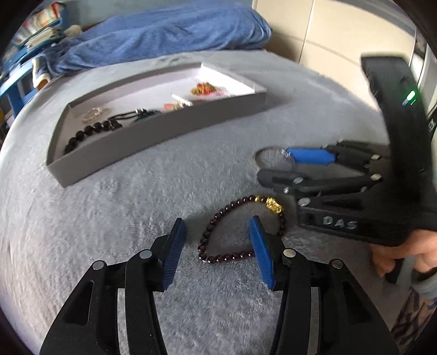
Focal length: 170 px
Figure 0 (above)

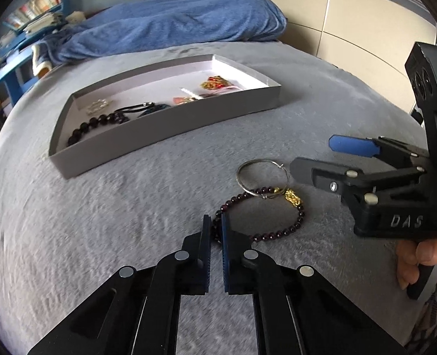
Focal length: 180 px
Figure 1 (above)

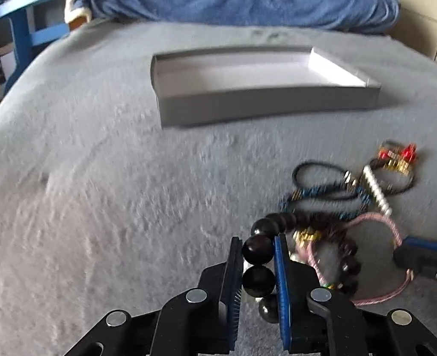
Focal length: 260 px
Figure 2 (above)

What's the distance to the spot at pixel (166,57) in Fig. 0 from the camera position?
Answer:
roughly 51.2 centimeters
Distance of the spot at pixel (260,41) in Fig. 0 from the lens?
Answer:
roughly 69.2 centimeters
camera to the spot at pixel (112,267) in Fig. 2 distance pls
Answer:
roughly 15.1 centimeters
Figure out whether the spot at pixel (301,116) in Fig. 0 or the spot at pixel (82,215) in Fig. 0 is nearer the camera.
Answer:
the spot at pixel (82,215) in Fig. 0
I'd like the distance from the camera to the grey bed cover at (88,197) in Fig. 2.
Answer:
roughly 19.8 centimeters
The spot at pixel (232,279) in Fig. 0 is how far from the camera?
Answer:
roughly 9.6 centimeters
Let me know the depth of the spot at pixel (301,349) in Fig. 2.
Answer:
roughly 5.9 centimeters
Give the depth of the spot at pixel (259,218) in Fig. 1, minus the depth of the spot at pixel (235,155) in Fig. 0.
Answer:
-4.0 centimeters
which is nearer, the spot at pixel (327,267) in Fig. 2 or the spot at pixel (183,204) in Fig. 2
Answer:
the spot at pixel (327,267) in Fig. 2
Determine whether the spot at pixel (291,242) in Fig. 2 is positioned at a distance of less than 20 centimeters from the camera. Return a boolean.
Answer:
true
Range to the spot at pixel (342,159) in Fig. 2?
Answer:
roughly 22.9 centimeters
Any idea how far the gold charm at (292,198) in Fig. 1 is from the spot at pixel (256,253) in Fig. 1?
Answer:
roughly 7.8 centimeters
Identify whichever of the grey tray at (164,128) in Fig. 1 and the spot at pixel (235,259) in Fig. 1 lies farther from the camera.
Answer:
the grey tray at (164,128) in Fig. 1
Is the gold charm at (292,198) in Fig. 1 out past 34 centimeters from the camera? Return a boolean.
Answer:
false
